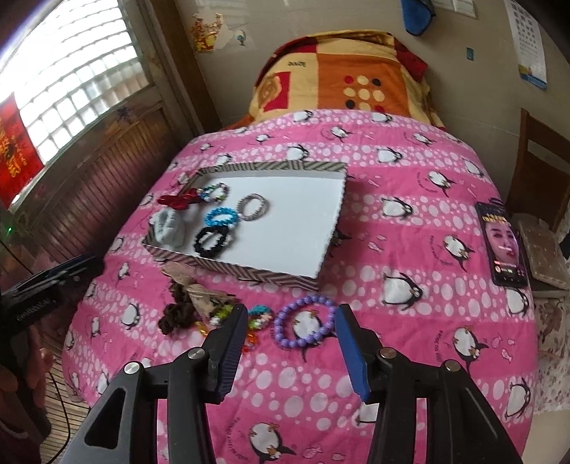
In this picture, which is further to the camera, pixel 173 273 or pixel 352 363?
pixel 173 273

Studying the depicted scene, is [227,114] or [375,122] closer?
[375,122]

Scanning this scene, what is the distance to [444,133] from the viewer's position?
16.52 inches

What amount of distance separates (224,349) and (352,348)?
5.2cm

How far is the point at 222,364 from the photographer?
0.069 meters

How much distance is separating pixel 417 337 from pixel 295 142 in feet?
1.482

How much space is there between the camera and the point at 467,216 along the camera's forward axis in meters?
0.280

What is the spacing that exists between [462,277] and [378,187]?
0.674ft

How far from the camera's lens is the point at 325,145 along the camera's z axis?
0.462 meters

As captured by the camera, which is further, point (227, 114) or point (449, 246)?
point (227, 114)

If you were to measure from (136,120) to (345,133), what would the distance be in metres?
0.661

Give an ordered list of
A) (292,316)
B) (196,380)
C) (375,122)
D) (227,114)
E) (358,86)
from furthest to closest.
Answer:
(227,114), (358,86), (375,122), (292,316), (196,380)

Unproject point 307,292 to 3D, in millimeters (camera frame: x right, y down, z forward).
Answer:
(28, 74, 268)

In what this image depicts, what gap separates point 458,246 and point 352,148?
0.935ft

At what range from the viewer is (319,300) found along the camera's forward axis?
254 mm

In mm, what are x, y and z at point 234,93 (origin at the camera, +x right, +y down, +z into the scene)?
(-211, -587, 805)

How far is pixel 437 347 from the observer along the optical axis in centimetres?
18.2

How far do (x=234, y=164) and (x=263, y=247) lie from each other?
22.0 cm

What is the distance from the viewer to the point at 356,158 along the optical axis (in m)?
0.418

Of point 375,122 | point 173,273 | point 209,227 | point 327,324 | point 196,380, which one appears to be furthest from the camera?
point 375,122

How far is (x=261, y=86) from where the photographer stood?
63.3 cm

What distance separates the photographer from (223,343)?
0.081 metres

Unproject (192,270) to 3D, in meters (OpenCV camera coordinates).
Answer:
(-0.148, 0.060, 0.333)
